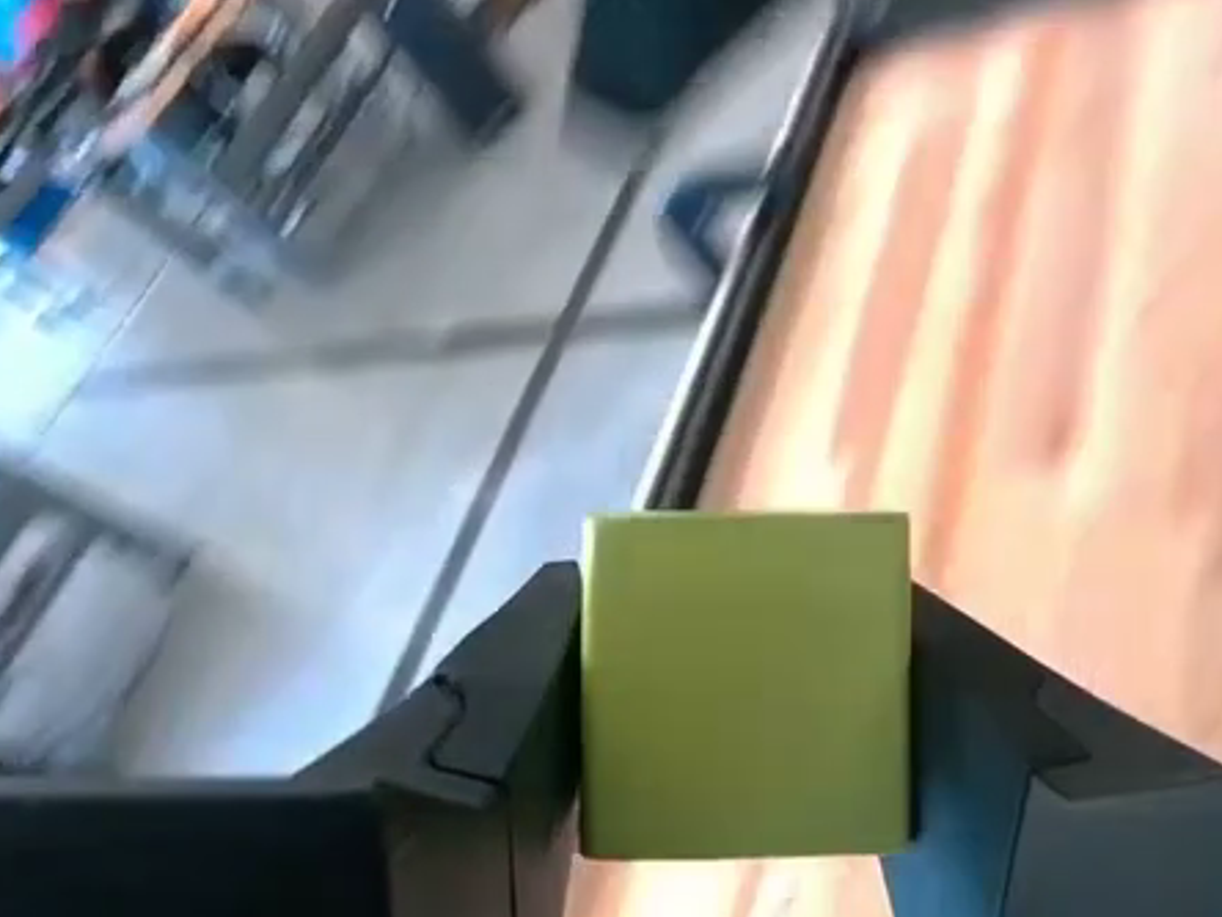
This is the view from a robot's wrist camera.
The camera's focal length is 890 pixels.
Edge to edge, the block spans 2.9 cm.
